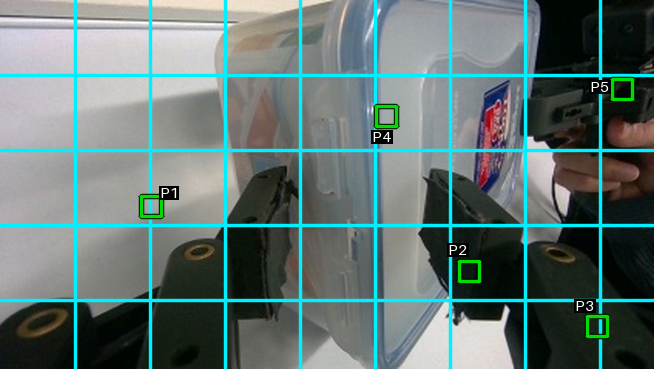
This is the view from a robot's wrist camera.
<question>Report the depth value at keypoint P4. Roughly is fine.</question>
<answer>~93 millimeters.</answer>
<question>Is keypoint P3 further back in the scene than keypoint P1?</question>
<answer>No.</answer>
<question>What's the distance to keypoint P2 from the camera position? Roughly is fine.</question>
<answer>~80 millimeters.</answer>
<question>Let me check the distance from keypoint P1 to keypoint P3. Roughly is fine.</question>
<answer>~150 millimeters.</answer>
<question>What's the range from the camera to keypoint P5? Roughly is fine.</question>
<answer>~217 millimeters.</answer>
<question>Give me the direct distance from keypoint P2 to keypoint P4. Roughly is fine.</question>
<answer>~46 millimeters.</answer>
